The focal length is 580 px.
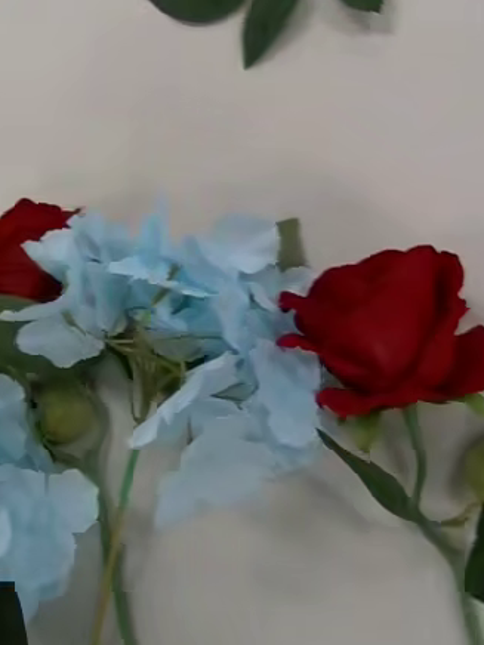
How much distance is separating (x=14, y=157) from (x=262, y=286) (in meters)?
0.23

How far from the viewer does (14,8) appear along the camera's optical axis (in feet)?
1.40

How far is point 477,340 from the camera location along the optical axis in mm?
251

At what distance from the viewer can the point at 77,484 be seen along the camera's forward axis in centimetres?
30.3

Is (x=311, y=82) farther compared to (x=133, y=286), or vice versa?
(x=311, y=82)

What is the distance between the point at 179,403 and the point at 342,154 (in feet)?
0.56

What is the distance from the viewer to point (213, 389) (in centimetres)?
24.2

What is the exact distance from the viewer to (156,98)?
36.7 cm

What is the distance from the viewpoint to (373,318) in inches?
9.14

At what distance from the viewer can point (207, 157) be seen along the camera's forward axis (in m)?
0.35

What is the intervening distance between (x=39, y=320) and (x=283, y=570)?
0.566ft

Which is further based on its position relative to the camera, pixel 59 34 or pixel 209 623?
pixel 59 34

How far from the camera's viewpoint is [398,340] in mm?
230

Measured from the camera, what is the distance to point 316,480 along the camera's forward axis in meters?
0.30

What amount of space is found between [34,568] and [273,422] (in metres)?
0.15

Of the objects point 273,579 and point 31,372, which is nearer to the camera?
point 273,579

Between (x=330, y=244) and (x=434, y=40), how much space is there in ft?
0.41

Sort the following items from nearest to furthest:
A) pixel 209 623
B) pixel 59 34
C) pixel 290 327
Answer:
1. pixel 290 327
2. pixel 209 623
3. pixel 59 34

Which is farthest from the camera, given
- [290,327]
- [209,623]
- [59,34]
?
[59,34]

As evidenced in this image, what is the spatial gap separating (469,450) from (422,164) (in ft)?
0.48

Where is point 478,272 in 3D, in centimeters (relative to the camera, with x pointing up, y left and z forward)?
(2.4, -11.6, 28.3)

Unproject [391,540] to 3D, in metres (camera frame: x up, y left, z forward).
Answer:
(-0.104, -0.072, 0.280)

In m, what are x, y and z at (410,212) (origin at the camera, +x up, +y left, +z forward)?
(0.057, -0.087, 0.299)
